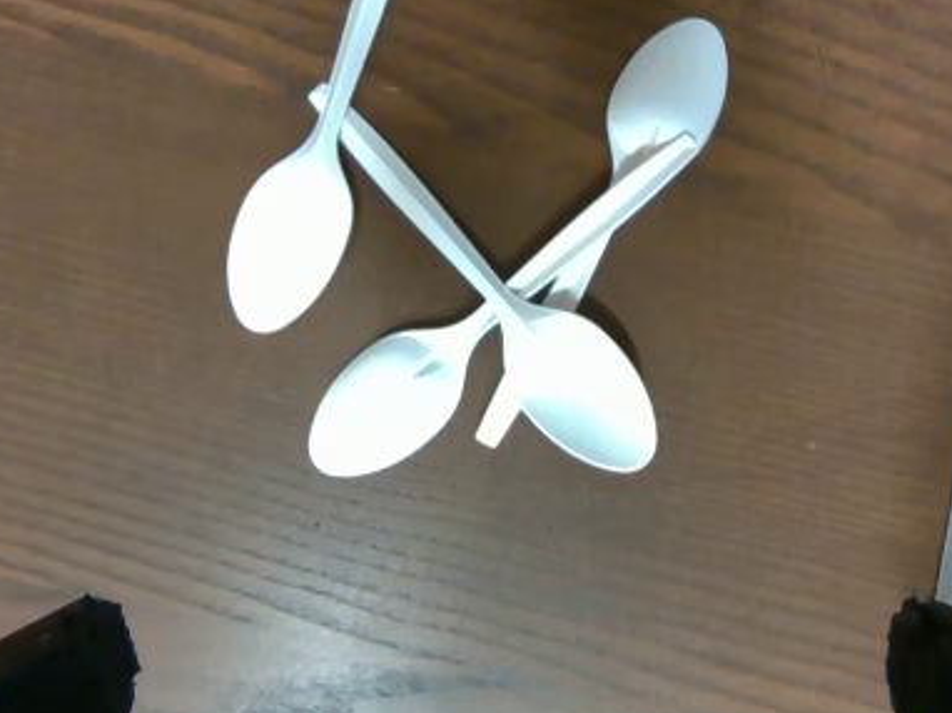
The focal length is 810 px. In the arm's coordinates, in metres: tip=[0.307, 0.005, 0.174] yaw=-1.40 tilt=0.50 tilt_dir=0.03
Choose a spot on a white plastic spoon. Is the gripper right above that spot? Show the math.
White plastic spoon: pixel (387, 407)
Going straight down, the gripper lands at: (454, 476)
Error right in the image ~ -0.023 m
Error up in the image ~ 0.024 m
Image right, in the arm's axes = (cos(yaw), sin(yaw)) = (cos(-1.40), sin(-1.40)) = (0.170, -0.985)
Image up, in the arm's axes = (-sin(yaw), cos(yaw)) = (0.985, 0.170)
Move = error right * image right + error up * image up = -0.023 * (0.170, -0.985) + 0.024 * (0.985, 0.170) = (0.020, 0.027) m
Goal = tip + move = (0.307, 0.005) + (0.020, 0.027) = (0.327, 0.032) m
Length of the move = sqrt(0.020**2 + 0.027**2) = 0.034 m
Lined up (within 0.02 m)? 0.034 >= 0.02, so no
